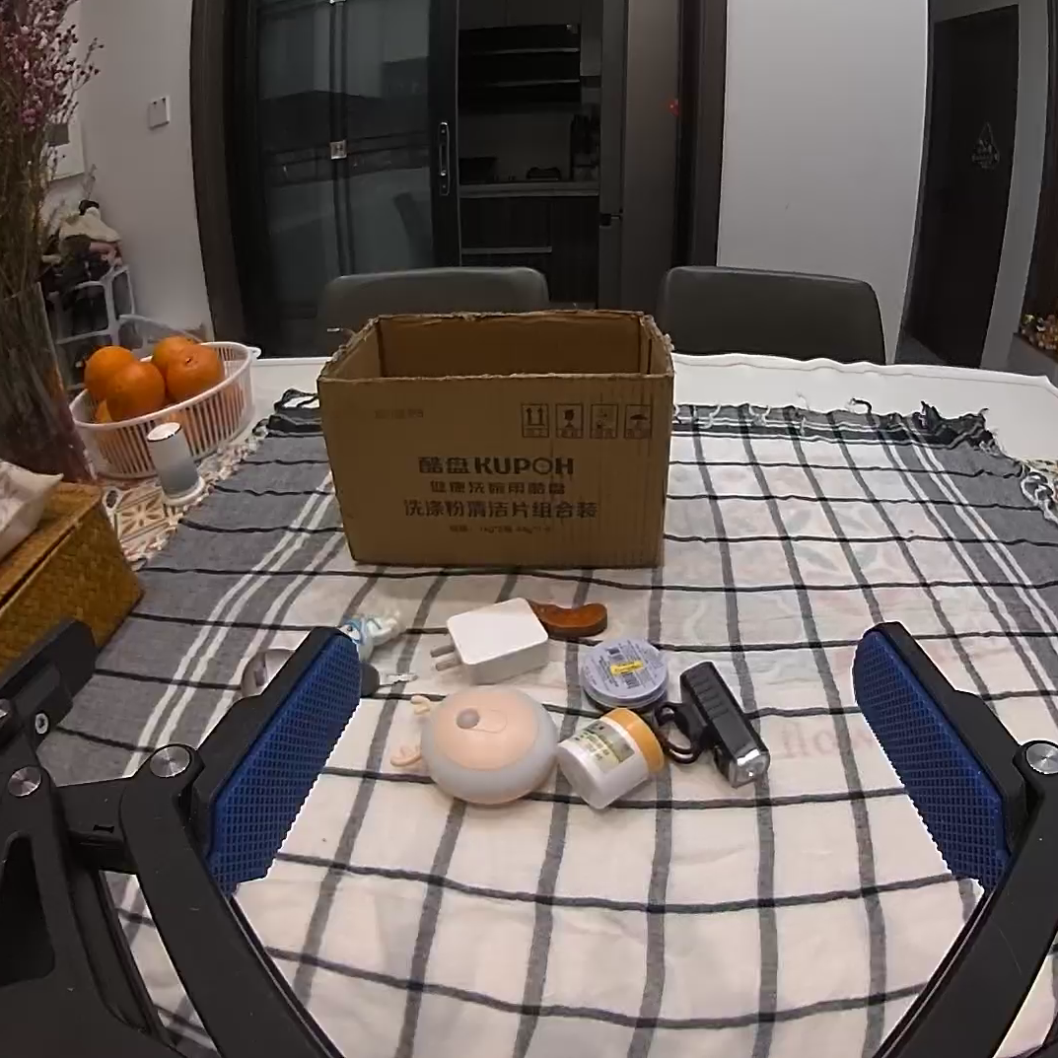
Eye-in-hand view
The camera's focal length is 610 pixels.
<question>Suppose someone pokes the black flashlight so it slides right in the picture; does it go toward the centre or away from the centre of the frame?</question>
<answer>away from the centre</answer>
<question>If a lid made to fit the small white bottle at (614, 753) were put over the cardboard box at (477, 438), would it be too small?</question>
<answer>yes</answer>
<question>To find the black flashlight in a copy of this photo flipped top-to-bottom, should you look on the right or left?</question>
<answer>right</answer>
